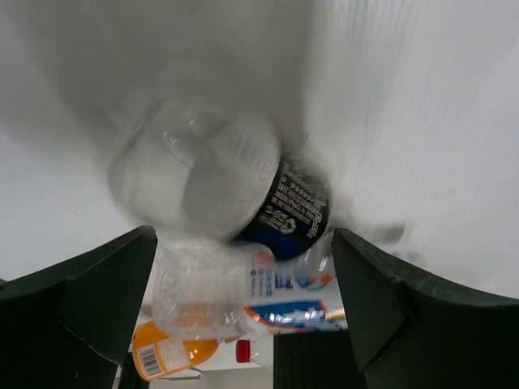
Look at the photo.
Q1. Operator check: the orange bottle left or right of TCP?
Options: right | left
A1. left

